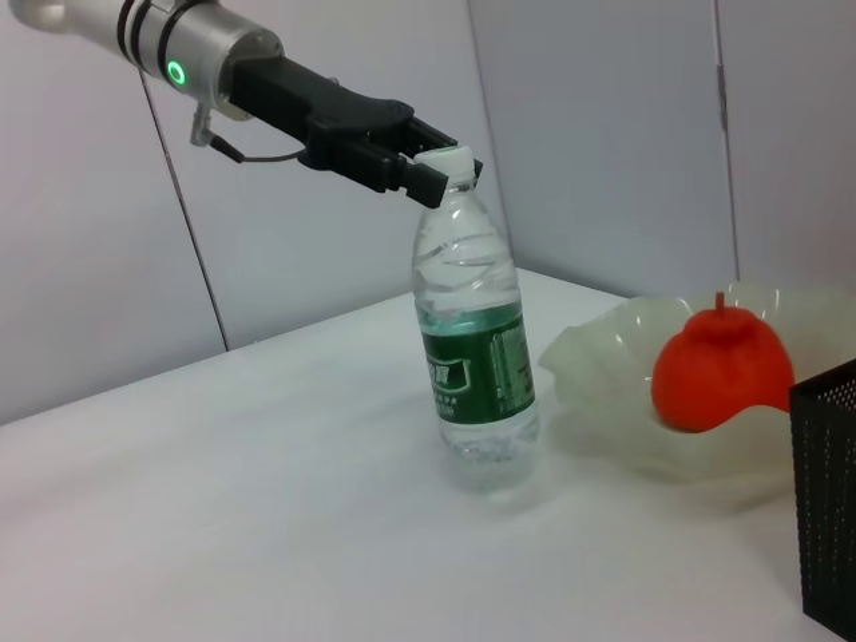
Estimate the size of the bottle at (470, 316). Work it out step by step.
Actual span ≈ 21.4 cm
Opposite edges: (443, 150), (499, 487)
Span in the image = √((499 − 443)² + (487 − 150)²) = 342 px
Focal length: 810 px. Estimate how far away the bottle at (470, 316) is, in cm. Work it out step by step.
Depth = focal length × actual span ÷ span in the image = 810 × 21.4 ÷ 342 = 50.7 cm
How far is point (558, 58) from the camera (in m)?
0.794
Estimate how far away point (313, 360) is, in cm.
80.5
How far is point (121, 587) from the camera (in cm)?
49.0
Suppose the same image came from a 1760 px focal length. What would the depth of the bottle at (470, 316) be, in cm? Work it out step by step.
Depth = focal length × actual span ÷ span in the image = 1760 × 21.4 ÷ 342 = 110.1 cm
